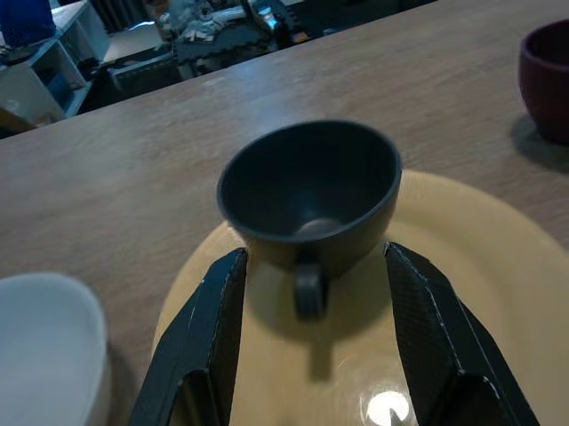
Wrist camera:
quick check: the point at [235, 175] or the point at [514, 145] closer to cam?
the point at [235, 175]
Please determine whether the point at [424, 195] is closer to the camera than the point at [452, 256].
no
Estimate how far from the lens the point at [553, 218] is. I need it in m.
0.235 m
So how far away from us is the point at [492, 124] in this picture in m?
0.312 m
